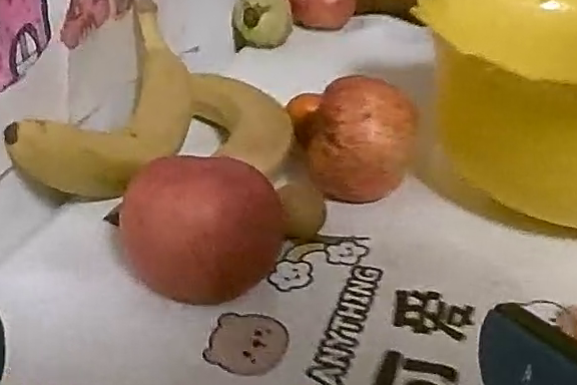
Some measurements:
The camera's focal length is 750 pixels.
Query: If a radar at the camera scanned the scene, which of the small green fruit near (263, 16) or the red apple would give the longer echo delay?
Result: The small green fruit.
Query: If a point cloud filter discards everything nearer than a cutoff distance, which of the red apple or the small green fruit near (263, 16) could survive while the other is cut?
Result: The small green fruit.
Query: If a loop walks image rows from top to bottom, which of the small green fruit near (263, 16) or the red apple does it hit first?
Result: The small green fruit.
